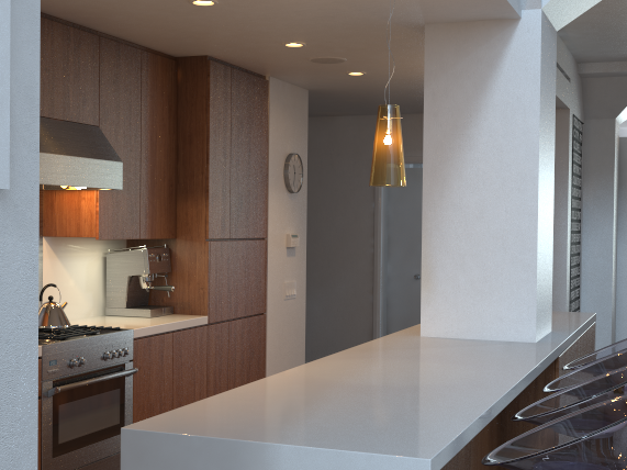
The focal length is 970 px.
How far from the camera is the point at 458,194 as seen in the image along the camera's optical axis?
16.6 ft

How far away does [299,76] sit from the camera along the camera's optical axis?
22.8ft

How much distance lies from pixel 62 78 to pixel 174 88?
118 centimetres

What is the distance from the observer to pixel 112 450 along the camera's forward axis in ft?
16.8

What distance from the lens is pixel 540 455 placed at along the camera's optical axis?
2.44m

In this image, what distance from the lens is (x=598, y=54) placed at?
870cm

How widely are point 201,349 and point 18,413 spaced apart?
4821 mm

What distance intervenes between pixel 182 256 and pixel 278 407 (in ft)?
10.6

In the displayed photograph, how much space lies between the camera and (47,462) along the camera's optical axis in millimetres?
4607

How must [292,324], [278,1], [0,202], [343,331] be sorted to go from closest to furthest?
[0,202]
[278,1]
[292,324]
[343,331]

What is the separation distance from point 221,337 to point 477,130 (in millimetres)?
2280

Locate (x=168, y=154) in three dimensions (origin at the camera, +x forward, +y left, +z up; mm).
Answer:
(6103, 908, 505)

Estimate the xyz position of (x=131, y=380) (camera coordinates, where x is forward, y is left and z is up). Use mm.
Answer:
(5294, 994, -794)

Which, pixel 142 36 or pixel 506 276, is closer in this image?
pixel 506 276

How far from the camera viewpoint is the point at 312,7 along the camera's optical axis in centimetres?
475

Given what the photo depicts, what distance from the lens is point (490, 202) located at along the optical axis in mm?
5006

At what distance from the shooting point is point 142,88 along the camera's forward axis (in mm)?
5800

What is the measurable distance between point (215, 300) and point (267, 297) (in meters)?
0.81

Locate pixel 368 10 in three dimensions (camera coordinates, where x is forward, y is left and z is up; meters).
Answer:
(4.81, -0.27, 1.10)

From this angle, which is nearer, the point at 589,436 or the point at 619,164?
the point at 589,436

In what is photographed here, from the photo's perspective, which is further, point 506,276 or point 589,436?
point 506,276

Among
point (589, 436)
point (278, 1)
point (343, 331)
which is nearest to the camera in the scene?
point (589, 436)

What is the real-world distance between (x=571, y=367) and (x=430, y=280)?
0.92m
